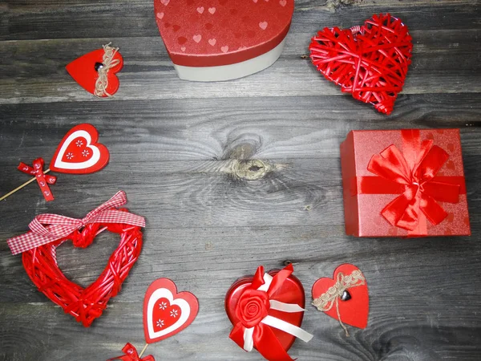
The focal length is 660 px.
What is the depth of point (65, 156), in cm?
75.6
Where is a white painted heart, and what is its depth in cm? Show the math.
Pixel: (172, 302)
Edge pixels: (151, 338), (173, 295)
Size in pixels = √((173 − 151)² + (338 − 295)²) = 48 px
Physical size ≈ 5.2 cm
Distance = focal length × physical size / size in pixels = 660 × 5.2 / 48 = 71.5 cm
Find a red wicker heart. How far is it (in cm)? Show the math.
Pixel: (97, 290)
Edge pixels: (38, 290), (141, 246)
Size in pixels = √((141 − 38)² + (290 − 246)²) = 112 px
Physical size ≈ 12.0 cm
Distance = focal length × physical size / size in pixels = 660 × 12.0 / 112 = 70.7 cm
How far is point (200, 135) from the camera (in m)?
0.765
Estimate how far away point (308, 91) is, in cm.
77.2
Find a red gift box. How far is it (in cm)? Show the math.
Pixel: (403, 184)
Edge pixels: (342, 174), (464, 193)
Size in pixels = √((464 − 342)² + (193 − 174)²) = 123 px
Physical size ≈ 13.0 cm
Distance = focal length × physical size / size in pixels = 660 × 13.0 / 123 = 69.8 cm
